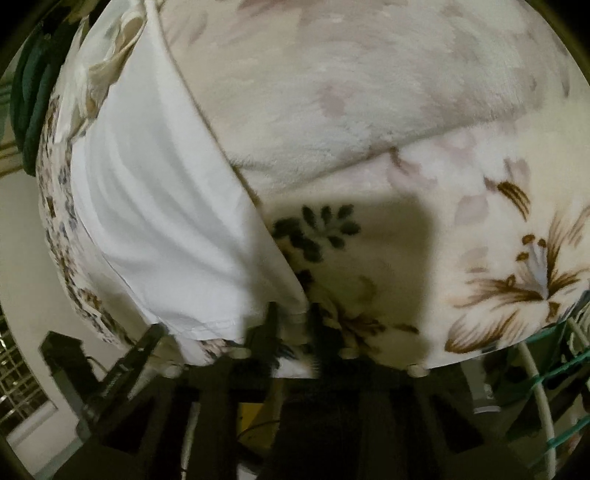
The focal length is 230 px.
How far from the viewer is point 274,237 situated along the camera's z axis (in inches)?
4.94

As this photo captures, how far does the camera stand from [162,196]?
0.132 metres

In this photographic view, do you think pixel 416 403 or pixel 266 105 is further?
pixel 266 105

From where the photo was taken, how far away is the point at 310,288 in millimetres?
132

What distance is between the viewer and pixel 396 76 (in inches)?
2.55

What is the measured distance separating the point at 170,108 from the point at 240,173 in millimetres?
62

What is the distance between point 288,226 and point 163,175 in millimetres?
87

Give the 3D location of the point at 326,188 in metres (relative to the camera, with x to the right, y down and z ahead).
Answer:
(0.017, -0.030, 0.107)

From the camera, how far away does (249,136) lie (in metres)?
0.098

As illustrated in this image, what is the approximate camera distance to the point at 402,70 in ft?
0.204

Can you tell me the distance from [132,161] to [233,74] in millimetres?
105

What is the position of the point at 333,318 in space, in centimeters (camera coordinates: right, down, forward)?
(2.6, 4.3, 13.6)

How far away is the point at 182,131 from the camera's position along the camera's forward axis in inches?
4.07

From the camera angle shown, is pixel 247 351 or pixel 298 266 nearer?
pixel 247 351

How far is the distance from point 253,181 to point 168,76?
0.292ft

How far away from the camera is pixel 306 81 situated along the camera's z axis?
0.251ft

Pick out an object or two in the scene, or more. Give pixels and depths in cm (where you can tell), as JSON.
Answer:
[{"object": "green cloth", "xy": [30, 111]}, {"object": "floral blanket", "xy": [406, 129], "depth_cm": 7.9}]

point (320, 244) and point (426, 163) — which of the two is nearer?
point (426, 163)
